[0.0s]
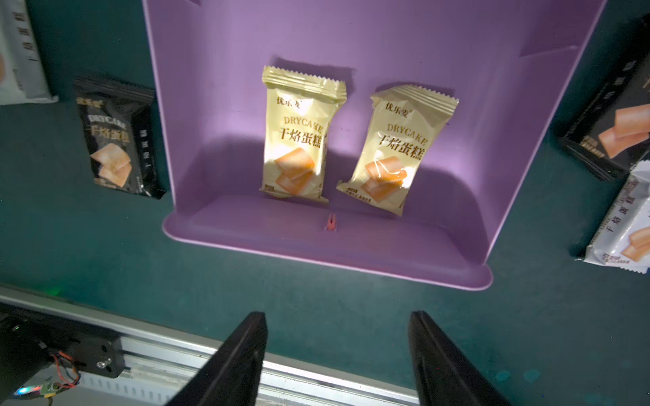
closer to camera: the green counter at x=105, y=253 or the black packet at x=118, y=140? the black packet
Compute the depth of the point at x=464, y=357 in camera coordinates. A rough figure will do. 3 inches
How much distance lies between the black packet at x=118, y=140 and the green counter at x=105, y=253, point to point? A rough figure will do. 5 inches
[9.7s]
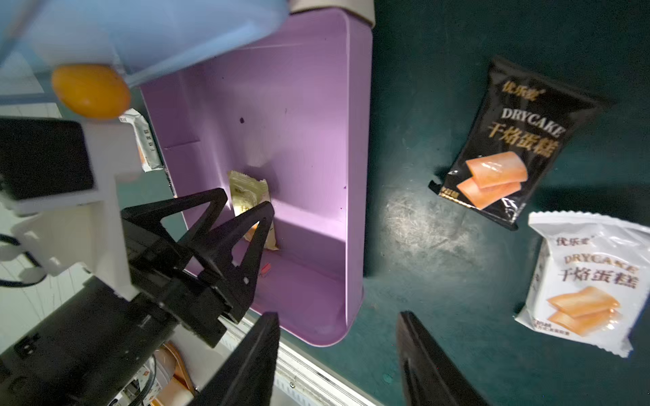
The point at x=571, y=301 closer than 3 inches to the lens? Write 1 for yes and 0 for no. 0
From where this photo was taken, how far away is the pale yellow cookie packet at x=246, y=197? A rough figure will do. 9 inches
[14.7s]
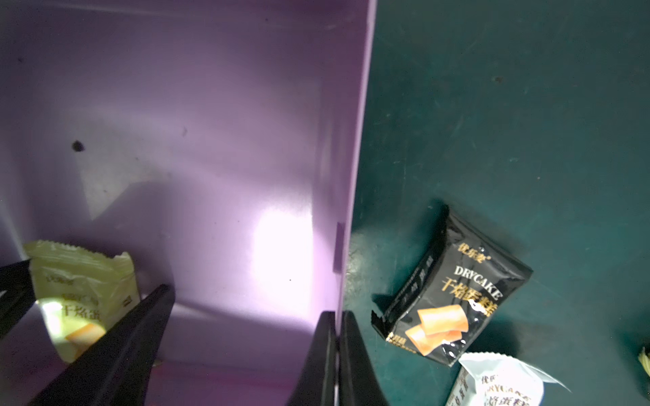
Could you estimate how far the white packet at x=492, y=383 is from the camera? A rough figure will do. 5 inches
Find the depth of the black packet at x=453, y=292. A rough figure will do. 5 inches
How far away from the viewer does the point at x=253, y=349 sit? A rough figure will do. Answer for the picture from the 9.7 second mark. 3 inches
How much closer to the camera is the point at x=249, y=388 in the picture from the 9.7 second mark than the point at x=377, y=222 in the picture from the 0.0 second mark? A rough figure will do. 4 inches
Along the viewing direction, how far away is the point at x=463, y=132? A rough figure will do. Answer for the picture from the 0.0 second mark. 6 inches
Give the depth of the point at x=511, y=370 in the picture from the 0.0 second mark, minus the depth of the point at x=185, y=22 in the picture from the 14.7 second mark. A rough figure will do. 6 inches
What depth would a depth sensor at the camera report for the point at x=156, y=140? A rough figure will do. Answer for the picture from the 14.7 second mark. 5 inches
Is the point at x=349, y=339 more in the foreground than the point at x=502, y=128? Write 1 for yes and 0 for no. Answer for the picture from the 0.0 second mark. 0
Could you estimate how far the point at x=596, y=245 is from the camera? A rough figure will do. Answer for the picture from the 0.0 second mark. 7 inches
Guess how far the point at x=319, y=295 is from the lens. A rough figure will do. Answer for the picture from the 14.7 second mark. 5 inches
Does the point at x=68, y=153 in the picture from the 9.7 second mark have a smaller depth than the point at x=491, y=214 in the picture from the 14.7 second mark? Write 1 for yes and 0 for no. 1
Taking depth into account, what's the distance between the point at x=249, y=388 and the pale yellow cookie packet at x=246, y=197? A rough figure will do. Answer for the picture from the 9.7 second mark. 7 inches
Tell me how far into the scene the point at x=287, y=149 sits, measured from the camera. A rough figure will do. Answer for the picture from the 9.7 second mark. 8 inches
